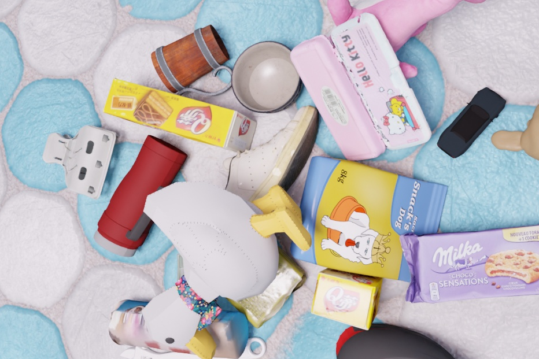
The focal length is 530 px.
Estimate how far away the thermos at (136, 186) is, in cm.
89.7
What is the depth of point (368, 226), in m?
0.734
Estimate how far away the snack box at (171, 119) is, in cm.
88.0
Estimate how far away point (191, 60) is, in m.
0.863
